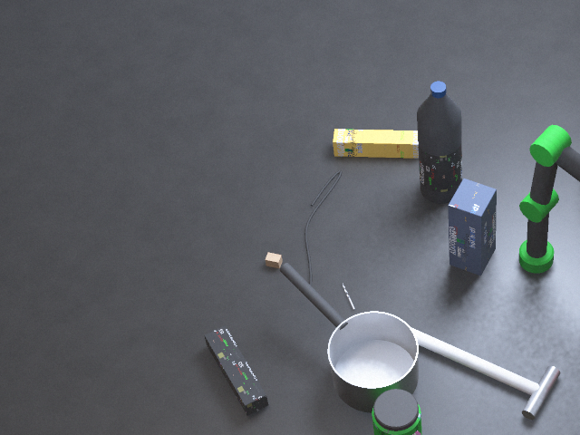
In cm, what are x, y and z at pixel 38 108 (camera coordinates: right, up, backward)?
(-57.0, 24.8, -338.6)

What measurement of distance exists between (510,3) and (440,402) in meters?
1.074

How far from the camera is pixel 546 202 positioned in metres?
2.814

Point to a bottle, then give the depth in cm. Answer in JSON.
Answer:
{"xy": [439, 145], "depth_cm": 295.8}

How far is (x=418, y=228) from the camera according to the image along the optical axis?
3.072 m

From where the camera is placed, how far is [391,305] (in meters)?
2.962

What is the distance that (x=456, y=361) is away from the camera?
2856 millimetres

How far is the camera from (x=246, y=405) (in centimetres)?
281.3

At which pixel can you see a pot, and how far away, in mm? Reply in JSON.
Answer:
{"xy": [365, 351], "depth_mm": 2899}

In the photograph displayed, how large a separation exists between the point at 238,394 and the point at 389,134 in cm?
69.0

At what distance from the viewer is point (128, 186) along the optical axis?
3.219 metres

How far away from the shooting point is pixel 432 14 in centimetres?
344.4

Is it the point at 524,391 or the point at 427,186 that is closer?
the point at 524,391

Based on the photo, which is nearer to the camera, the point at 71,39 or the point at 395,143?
the point at 395,143

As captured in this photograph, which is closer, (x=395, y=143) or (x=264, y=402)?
(x=264, y=402)

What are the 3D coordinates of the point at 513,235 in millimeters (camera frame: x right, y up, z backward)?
(455, -36, -3039)

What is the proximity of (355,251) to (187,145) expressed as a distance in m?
0.480

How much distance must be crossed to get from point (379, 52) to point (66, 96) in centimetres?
71.8

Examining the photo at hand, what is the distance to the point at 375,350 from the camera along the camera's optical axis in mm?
2898
